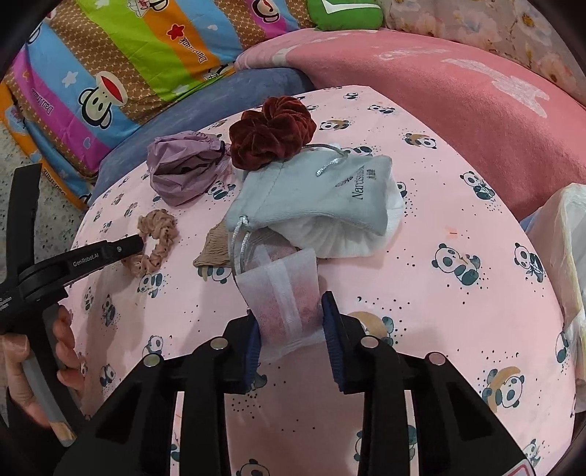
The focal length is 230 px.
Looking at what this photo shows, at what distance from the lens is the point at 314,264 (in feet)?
0.358

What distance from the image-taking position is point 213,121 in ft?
1.553

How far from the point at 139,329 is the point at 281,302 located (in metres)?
0.141

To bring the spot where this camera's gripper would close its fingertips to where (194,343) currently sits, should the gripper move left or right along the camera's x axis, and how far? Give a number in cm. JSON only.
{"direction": "left", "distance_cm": 6.9}

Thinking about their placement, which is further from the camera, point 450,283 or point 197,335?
point 197,335

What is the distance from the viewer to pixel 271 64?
21.61 inches

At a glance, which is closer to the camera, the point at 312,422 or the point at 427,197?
the point at 312,422

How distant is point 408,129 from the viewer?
0.204m

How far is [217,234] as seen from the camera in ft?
0.570

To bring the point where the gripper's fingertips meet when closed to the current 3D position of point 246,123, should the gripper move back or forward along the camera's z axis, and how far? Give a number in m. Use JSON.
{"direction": "forward", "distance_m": 0.020}

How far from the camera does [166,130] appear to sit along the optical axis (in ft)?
1.515

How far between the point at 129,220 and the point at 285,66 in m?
0.601

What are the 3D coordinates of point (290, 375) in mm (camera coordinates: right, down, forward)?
(-2, 71, 111)

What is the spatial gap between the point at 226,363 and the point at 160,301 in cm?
12.5

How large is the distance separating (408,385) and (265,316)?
0.229 ft

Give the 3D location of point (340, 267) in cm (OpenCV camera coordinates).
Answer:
(2.9, 1.3, 14.0)

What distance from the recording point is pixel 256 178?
0.468 ft

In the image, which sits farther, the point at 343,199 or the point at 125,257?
the point at 125,257

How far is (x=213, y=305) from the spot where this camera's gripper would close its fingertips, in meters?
0.060

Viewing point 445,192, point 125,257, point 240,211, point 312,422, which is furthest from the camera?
point 125,257

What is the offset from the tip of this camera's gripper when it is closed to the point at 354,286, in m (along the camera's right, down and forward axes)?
(0.034, -0.013, 0.001)

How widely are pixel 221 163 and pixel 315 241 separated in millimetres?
169

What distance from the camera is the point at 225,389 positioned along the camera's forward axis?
0.064 m

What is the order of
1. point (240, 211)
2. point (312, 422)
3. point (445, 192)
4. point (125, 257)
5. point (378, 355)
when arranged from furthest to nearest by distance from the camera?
point (125, 257) → point (445, 192) → point (240, 211) → point (312, 422) → point (378, 355)

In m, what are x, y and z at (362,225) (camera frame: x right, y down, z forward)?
(0.031, -0.010, 0.102)

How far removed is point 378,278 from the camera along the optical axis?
129 mm

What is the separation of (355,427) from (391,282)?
86mm
